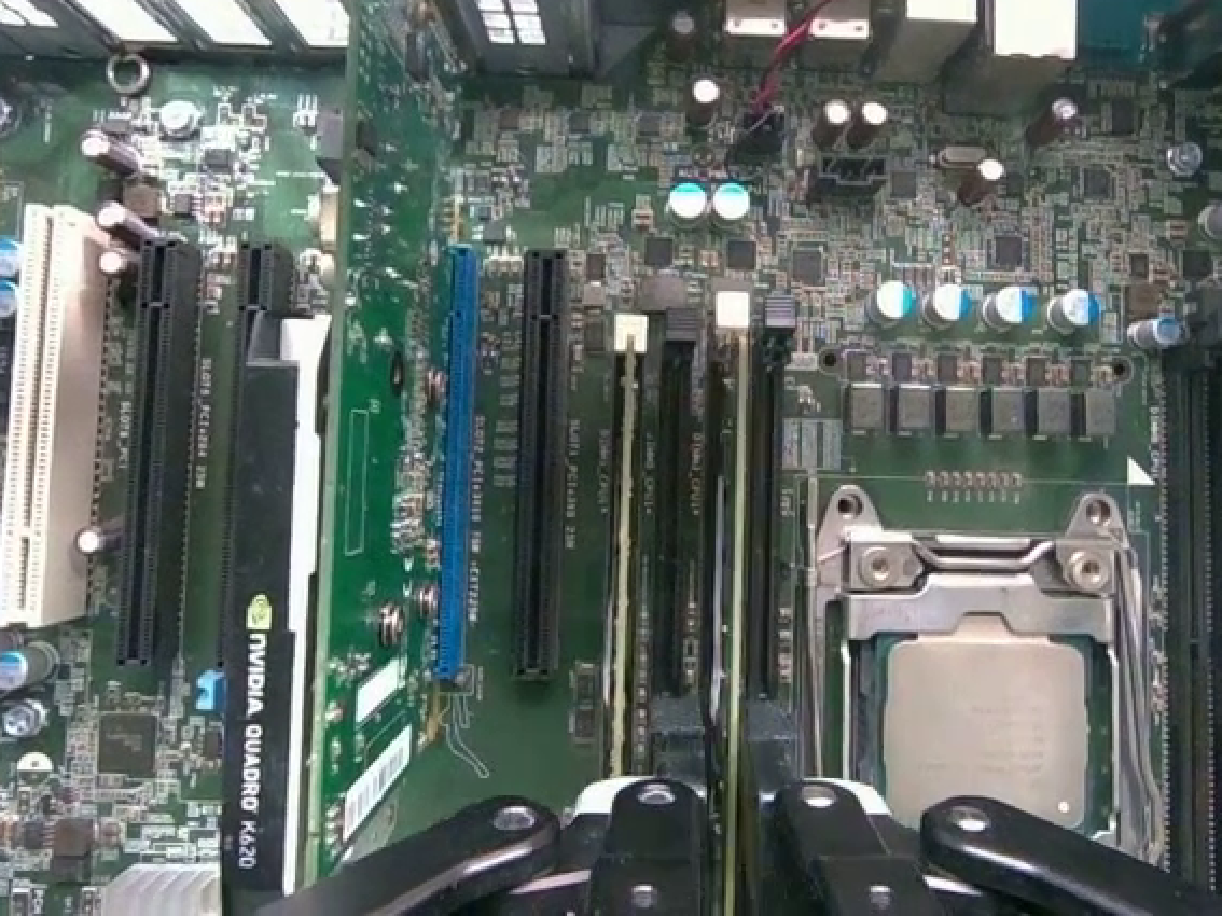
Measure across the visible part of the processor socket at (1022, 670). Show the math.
Actual size ≈ 7.3 cm
Endpoints: (811, 665), (1143, 674)
Size in pixels = √((1143 - 811)² + (674 - 665)²) = 332 px
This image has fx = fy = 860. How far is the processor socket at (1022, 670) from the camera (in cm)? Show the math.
Distance = focal length × actual size / size in pixels = 860 × 7.3 / 332 = 18.9 cm
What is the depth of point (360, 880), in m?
0.083
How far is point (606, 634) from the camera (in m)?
0.182
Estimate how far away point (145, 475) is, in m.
0.178
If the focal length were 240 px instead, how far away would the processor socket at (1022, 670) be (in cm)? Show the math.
Distance = focal length × actual size / size in pixels = 240 × 7.3 / 332 = 5.3 cm
